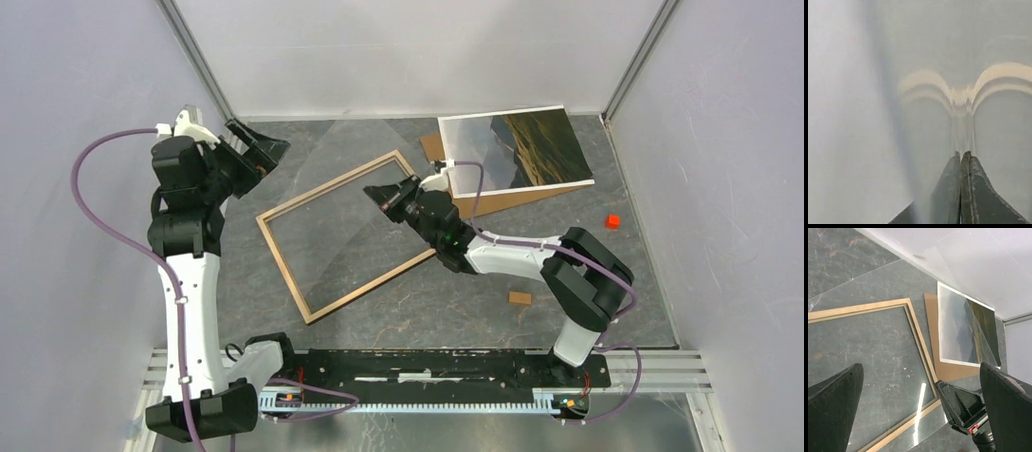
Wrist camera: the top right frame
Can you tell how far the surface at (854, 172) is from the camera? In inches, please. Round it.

It's roughly 25 inches from the lens.

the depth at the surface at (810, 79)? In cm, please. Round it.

63 centimeters or so.

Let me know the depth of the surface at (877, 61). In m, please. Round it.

Estimated at 0.64 meters.

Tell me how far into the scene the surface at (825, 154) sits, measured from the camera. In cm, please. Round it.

The surface at (825, 154) sits about 63 centimeters away.

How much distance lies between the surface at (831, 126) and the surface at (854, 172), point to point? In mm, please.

My estimate is 75 millimeters.

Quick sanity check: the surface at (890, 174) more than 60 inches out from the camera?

no

